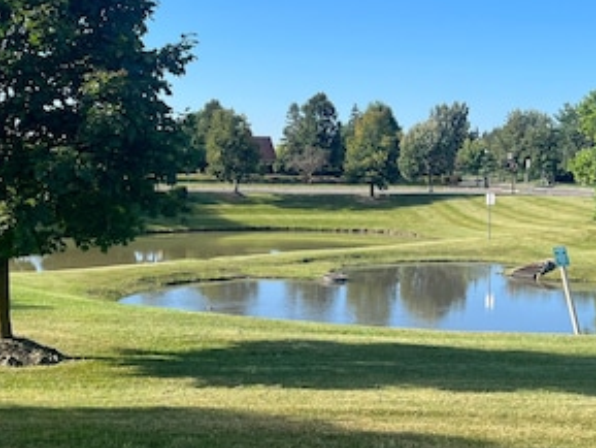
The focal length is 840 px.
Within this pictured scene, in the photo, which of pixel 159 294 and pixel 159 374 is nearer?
pixel 159 374

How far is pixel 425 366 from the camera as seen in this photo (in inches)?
528

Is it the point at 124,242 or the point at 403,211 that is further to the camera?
the point at 403,211

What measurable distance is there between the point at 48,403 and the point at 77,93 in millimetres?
4318

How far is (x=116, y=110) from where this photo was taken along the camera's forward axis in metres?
10.2

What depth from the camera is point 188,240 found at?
5191 centimetres

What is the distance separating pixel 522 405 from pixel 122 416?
4.50 m

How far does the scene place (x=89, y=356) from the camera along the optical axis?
12713mm

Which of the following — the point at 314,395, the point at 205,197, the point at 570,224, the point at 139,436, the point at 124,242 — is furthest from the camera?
the point at 205,197

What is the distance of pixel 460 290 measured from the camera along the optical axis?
34594 mm

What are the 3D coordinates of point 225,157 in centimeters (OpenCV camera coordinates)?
(-692, -630, 7945)

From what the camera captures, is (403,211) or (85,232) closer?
(85,232)

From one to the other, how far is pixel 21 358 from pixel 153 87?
430cm

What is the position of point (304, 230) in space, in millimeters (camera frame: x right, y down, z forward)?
(328, 392, 62758)

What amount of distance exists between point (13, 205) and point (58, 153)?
921mm

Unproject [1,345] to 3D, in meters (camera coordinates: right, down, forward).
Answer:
(-4.30, 1.78, 11.83)

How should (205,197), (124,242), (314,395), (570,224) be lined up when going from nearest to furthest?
(314,395) < (124,242) < (570,224) < (205,197)

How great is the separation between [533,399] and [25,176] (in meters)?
6.92

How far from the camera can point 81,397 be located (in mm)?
9572

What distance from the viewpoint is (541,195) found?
81.2m

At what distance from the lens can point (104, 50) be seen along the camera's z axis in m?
11.3

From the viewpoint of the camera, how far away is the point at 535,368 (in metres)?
13.9

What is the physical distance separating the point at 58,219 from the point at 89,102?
1.72 metres
